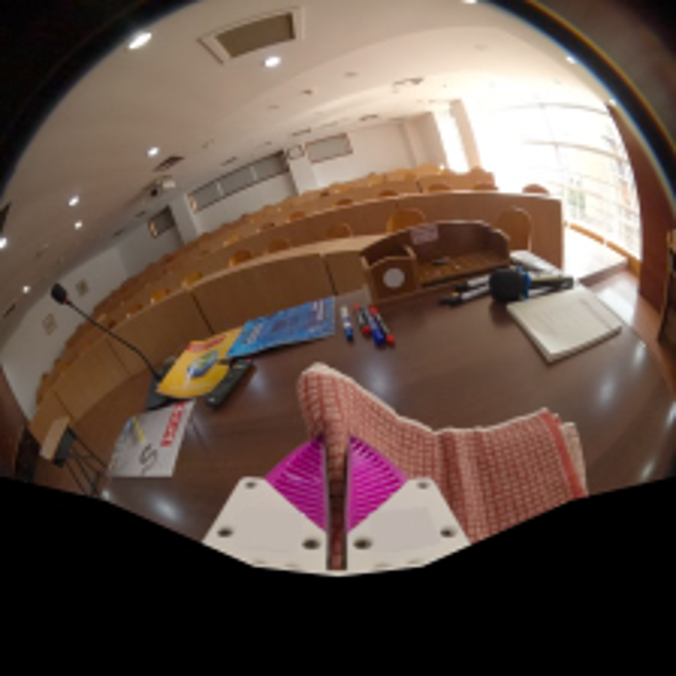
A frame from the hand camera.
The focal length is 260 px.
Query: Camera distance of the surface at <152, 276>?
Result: Estimated at 4752 millimeters.
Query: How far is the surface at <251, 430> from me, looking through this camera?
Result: It's about 415 millimeters away.
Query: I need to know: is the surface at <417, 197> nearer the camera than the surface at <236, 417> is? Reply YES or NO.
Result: NO.
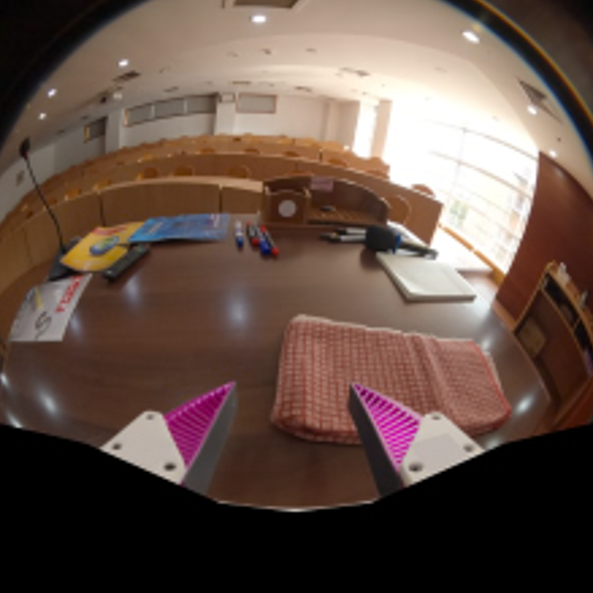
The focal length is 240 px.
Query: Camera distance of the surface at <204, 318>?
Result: Estimated at 346 millimeters.
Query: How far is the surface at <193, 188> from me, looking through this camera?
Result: It's about 1804 millimeters away.
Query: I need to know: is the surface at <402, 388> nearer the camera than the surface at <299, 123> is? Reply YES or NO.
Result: YES.
